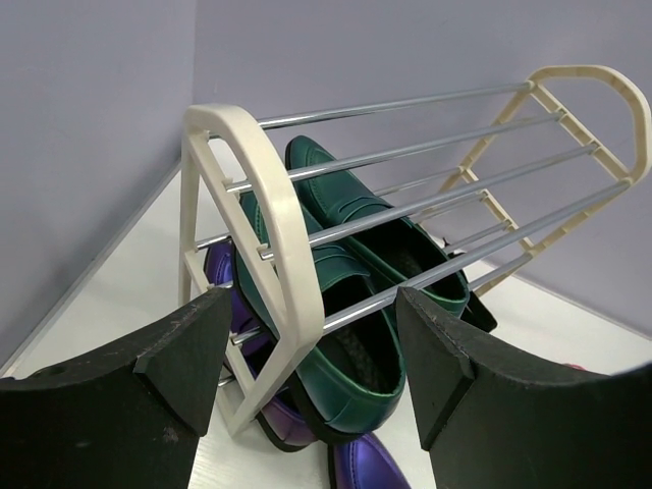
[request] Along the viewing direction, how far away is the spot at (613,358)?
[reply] around 30.5 inches
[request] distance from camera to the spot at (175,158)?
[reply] around 30.3 inches
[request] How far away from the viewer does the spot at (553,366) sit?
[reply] around 2.9 inches
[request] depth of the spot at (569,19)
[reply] around 19.0 inches
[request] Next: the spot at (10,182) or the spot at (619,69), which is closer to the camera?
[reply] the spot at (10,182)
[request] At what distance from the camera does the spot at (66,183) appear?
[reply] around 19.1 inches
